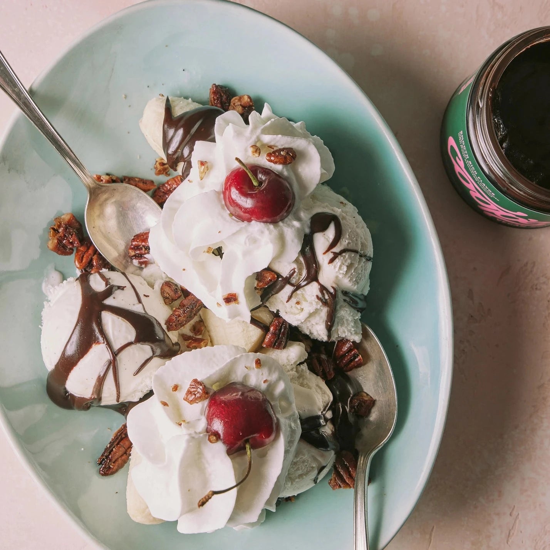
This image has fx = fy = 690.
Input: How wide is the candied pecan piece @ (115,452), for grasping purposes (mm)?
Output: 10 mm.
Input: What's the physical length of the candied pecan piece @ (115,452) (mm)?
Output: 22 mm.
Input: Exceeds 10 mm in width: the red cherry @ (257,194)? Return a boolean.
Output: True
